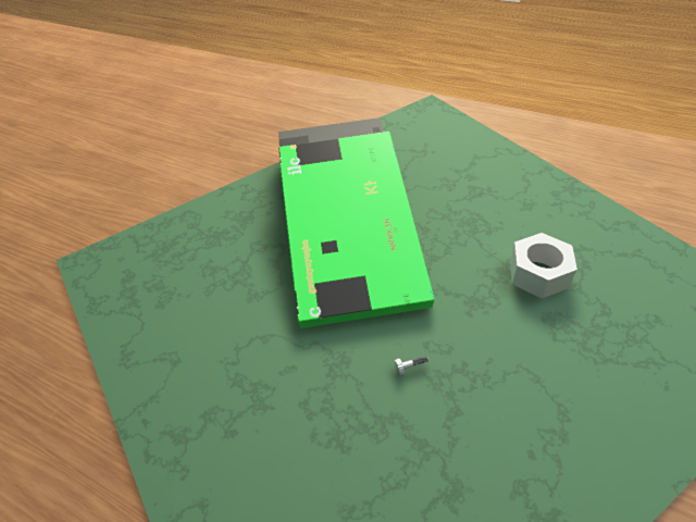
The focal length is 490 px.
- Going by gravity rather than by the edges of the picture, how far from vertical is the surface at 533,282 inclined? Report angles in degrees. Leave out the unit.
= 0
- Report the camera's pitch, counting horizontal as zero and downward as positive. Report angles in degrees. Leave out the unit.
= 47
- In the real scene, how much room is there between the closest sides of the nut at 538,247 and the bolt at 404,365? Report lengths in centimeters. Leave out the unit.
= 9
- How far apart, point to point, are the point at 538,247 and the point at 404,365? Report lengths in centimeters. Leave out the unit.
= 13
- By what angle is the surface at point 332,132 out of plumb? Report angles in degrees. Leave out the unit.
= 90
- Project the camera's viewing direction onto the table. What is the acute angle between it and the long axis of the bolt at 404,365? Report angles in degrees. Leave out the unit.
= 78
